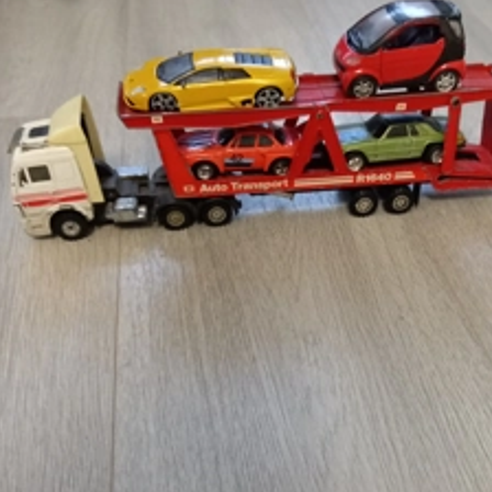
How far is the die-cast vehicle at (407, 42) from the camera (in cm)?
42.6
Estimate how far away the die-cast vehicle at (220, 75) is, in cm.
41.4
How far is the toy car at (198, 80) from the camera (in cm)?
41.4
